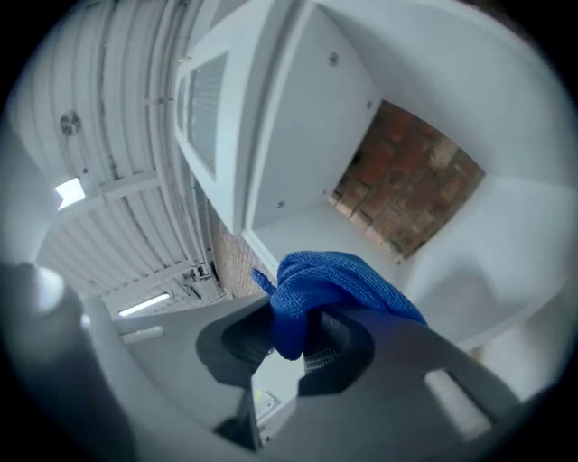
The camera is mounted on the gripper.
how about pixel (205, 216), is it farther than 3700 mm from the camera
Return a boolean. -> false
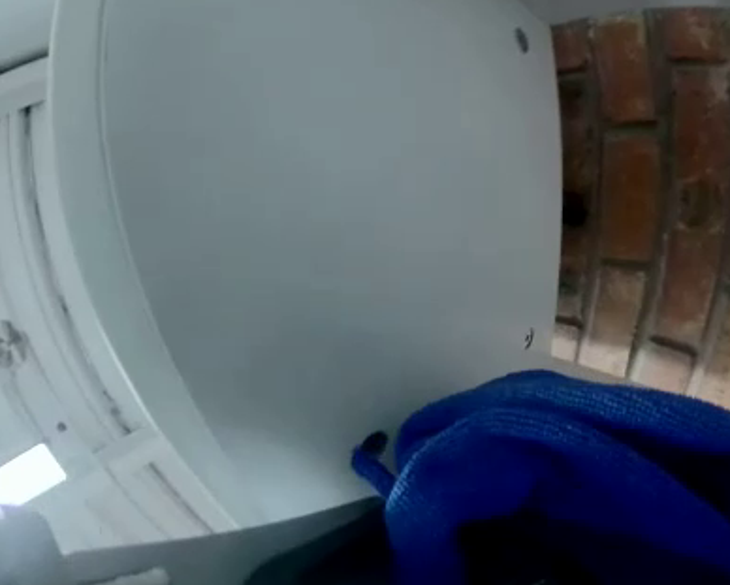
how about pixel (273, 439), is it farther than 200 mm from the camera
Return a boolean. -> false
